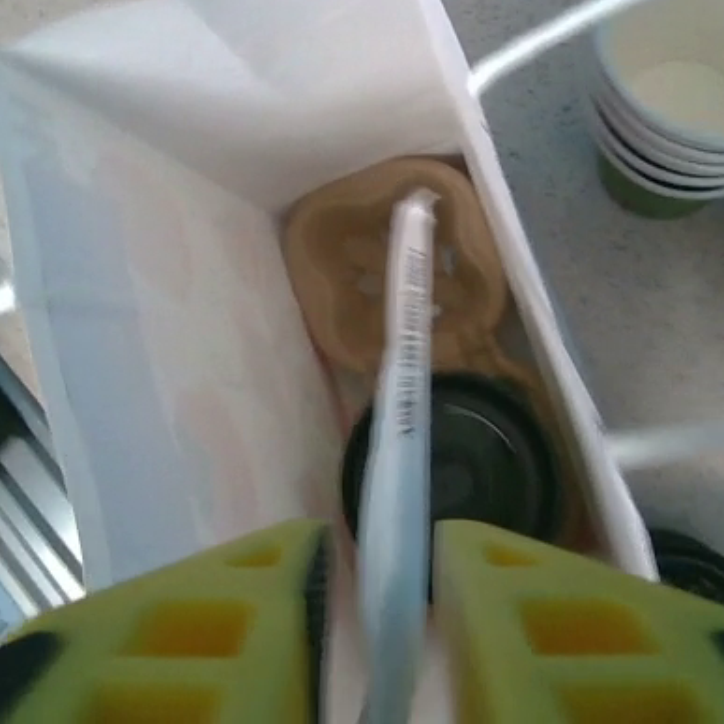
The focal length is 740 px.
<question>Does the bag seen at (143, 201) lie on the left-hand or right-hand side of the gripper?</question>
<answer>I'd say left.</answer>
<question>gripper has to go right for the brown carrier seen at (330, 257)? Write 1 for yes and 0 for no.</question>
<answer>0</answer>
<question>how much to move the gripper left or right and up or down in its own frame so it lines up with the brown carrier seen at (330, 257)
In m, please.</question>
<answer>It's 0.024 m left and 0.089 m down.</answer>
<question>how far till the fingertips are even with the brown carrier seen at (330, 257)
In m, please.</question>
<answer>Approximately 0.289 m.</answer>
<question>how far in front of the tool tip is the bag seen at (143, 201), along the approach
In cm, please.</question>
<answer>16.5 cm forward.</answer>
